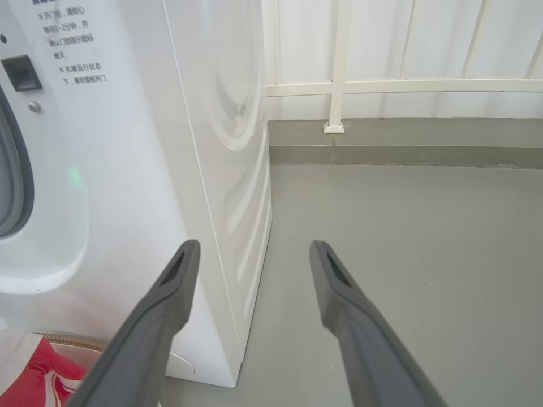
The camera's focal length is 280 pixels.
distance from camera to the surface at (534,268)? Report lengths in centimeters. Just the number.
63
Which is at less depth: the surface at (100,193) or the cream rail at (449,86)?
surface at (100,193)
Are the camera and the white ribbed wall at (511,39) separated by more than 40 cm? Return a boolean.
true
Distance of the low grey kerb at (449,136) from camera < 200 cm? Return a boolean.
true
Distance of the upright post at (340,57) from camera < 200 cm? Return a boolean.
true
how far away is the surface at (95,75) from the camera in this shot
Report lengths in centimeters. Just the number.
16
depth check: the surface at (382,42) vs the surface at (268,289), which is farther
surface at (382,42)
What's the depth of the surface at (179,25) in this frame? Report lengths in centimeters. Just the number.
20
